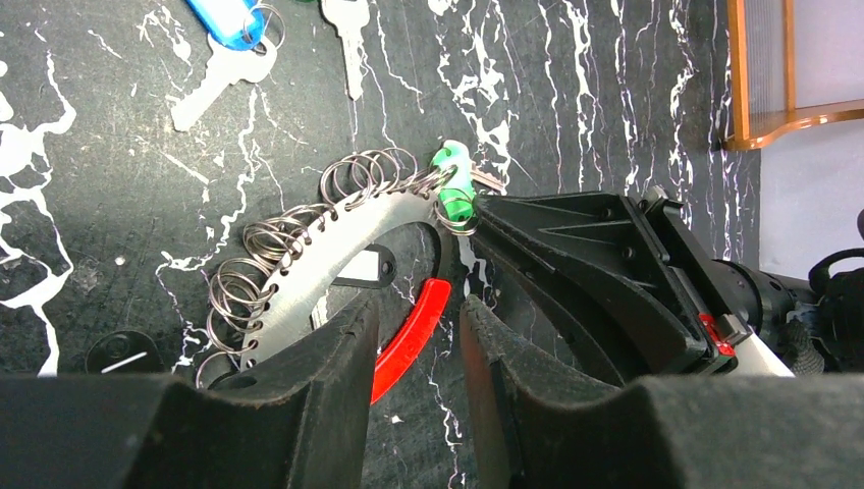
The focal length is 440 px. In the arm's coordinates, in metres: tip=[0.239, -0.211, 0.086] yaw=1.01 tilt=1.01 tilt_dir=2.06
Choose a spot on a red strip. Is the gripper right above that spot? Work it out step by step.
Red strip: at (397, 357)
Going straight down, the gripper lands at: (331, 282)
Offset right in the image ≈ 0.040 m
Offset up in the image ≈ -0.042 m
Image right, in the arm's axes = (cos(yaw), sin(yaw)) = (cos(1.01), sin(1.01)) = (0.532, 0.847)
Image up, in the arm's axes = (-sin(yaw), cos(yaw)) = (-0.847, 0.532)
Move = offset right × image right + offset up × image up = 0.040 × (0.532, 0.847) + (-0.042) × (-0.847, 0.532) = (0.057, 0.012) m
New position = tip + move = (0.239, -0.211) + (0.057, 0.012) = (0.296, -0.199) m
Distance to move = √(0.057² + 0.012²) = 0.058 m
Lined up (within 0.02 m)? 0.058 ≥ 0.02, so no
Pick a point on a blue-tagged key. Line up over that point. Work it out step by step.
Blue-tagged key: at (232, 35)
Going straight down, the gripper lands at: (331, 282)
Offset right in the image ≈ -0.040 m
Offset up in the image ≈ 0.100 m
Image right, in the arm's axes = (cos(yaw), sin(yaw)) = (cos(1.01), sin(1.01)) = (0.532, 0.847)
Image up, in the arm's axes = (-sin(yaw), cos(yaw)) = (-0.847, 0.532)
Move = offset right × image right + offset up × image up = -0.040 × (0.532, 0.847) + 0.100 × (-0.847, 0.532) = (-0.106, 0.019) m
New position = tip + move = (0.239, -0.211) + (-0.106, 0.019) = (0.133, -0.192) m
Distance to move = √((-0.106)² + 0.019²) = 0.108 m
Already lined up (within 0.02 m)? 0.108 ≥ 0.02, so no
